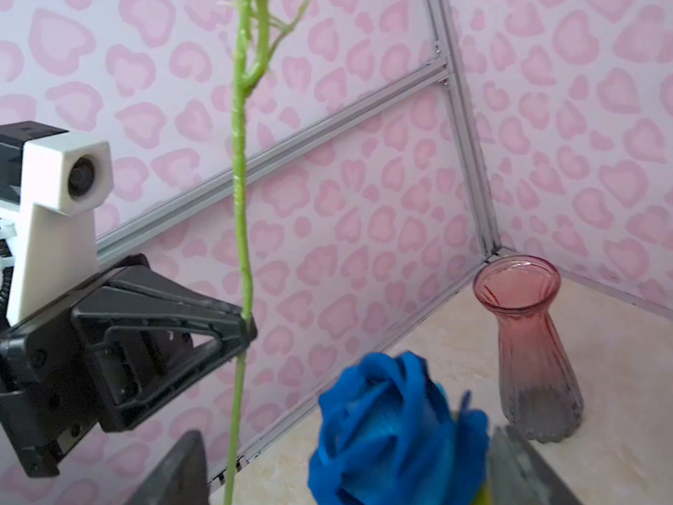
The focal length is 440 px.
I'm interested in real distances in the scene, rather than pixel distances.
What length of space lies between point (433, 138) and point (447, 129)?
0.121 ft

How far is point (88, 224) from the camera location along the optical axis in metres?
0.236

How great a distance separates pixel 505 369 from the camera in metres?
0.578

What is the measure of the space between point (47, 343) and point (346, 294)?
2.239 feet

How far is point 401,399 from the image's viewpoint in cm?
15.8

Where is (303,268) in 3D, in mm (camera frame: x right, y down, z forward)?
(-60, 23, 807)

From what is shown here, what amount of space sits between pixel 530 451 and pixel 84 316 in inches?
7.70

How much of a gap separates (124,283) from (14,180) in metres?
0.066

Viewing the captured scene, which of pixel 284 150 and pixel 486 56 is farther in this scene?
pixel 486 56

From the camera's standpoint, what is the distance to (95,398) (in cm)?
22.8

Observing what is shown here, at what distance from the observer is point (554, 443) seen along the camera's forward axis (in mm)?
590

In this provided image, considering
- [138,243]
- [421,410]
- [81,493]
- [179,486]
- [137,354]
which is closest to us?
[179,486]

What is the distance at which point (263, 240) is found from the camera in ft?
2.480

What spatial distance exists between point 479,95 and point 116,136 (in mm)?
624

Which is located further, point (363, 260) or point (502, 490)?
point (363, 260)

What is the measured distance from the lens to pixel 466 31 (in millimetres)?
749

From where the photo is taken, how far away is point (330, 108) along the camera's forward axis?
738mm

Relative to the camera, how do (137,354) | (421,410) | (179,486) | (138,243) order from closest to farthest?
(179,486) < (421,410) < (137,354) < (138,243)

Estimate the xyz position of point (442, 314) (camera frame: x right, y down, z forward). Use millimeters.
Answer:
(202, 105, 850)

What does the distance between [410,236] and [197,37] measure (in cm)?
52.3

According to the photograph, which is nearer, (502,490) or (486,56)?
(502,490)

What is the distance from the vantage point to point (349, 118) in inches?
28.79

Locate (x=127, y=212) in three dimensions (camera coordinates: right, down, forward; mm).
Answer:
(-303, -57, 642)
